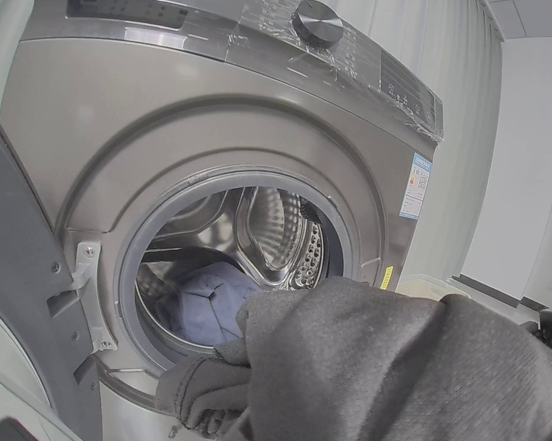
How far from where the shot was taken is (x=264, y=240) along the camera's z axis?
1.984 ft

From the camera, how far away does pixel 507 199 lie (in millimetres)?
1489

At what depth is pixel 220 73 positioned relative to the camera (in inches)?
7.65

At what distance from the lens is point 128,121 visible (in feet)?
0.586

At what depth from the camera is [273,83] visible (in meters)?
0.214

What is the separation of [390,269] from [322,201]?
0.673 feet

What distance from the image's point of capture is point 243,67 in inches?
7.84

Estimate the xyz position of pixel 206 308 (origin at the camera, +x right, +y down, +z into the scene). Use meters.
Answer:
(-0.149, 0.181, 0.456)

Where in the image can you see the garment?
(387, 394)

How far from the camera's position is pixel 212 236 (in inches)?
20.66

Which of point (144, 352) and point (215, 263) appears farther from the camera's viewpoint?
point (215, 263)

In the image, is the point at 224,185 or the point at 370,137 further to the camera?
the point at 370,137

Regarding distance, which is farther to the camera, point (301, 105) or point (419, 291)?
point (419, 291)

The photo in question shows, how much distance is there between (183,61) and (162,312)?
18.81 inches

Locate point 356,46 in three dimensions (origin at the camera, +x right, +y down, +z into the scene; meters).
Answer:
(0.091, -0.222, 0.235)

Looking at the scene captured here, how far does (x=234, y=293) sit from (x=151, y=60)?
448mm

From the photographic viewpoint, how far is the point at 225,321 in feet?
1.566

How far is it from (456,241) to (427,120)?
1915 millimetres
